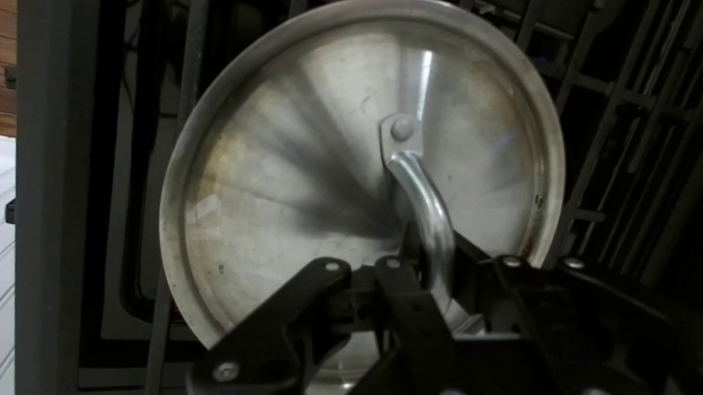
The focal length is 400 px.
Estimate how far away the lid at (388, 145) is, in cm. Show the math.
True size: about 17.6 cm
Endpoints: (161, 202), (553, 105)
Size in the image = sqrt((553 - 161)^2 + (202 - 105)^2) = 404 px
Depth = focal length * true size / size in the image = 400 * 17.6 / 404 = 17.4 cm
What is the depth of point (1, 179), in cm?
80.0
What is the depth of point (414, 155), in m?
0.170
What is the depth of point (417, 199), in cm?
15.7
